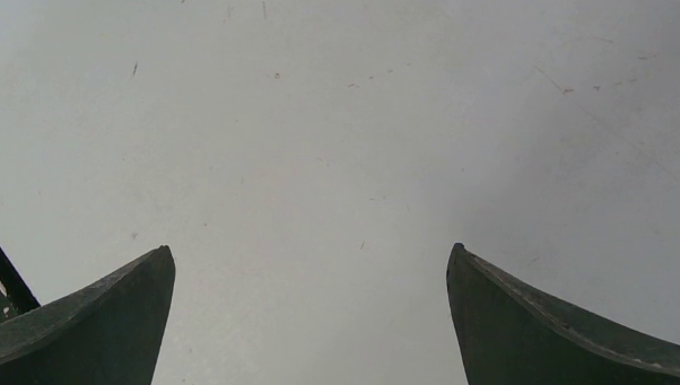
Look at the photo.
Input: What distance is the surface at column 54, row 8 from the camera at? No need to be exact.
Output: I'd say 40 centimetres.
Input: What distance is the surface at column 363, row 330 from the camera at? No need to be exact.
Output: I'd say 33 centimetres.
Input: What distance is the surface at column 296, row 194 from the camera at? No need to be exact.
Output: I'd say 35 centimetres.
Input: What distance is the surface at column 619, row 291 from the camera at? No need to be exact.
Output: I'd say 33 centimetres.
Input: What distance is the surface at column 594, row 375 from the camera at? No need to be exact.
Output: I'd say 7 centimetres.
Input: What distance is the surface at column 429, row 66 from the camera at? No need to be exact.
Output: I'd say 37 centimetres.
